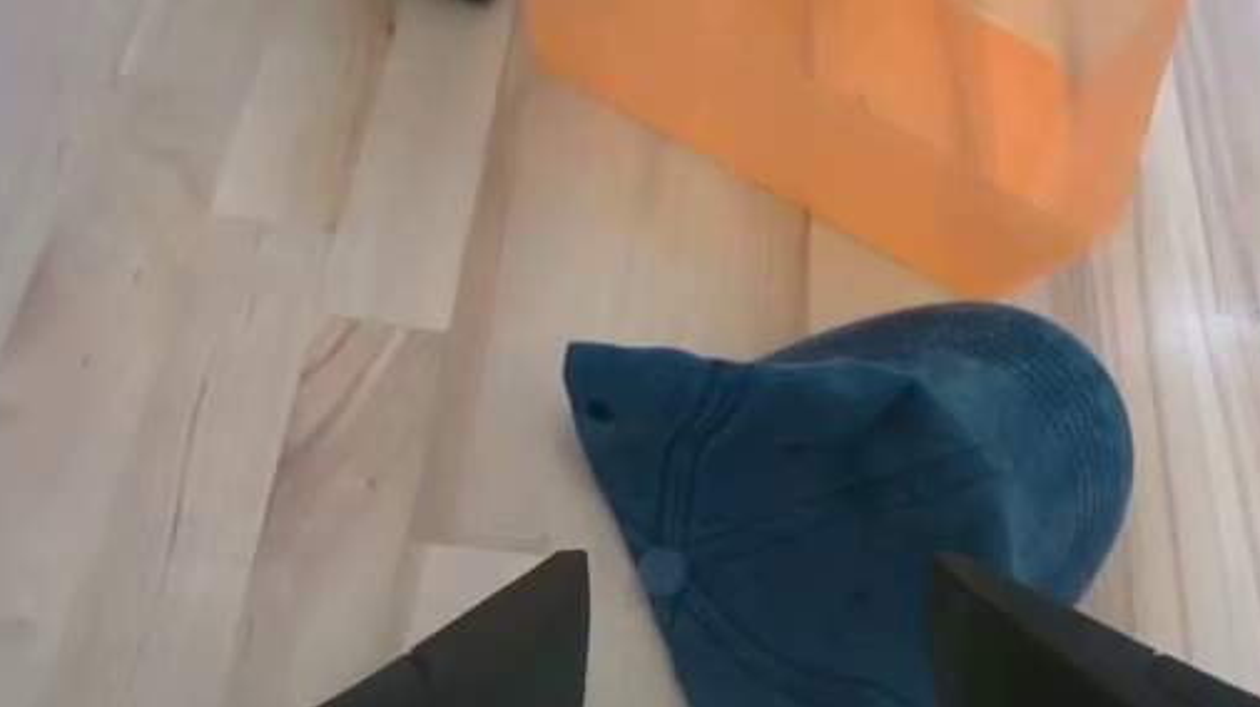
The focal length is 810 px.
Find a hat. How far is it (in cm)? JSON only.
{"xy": [920, 439], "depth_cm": 25.2}
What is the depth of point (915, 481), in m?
0.255
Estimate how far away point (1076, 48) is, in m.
0.430
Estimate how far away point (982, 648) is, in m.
0.090
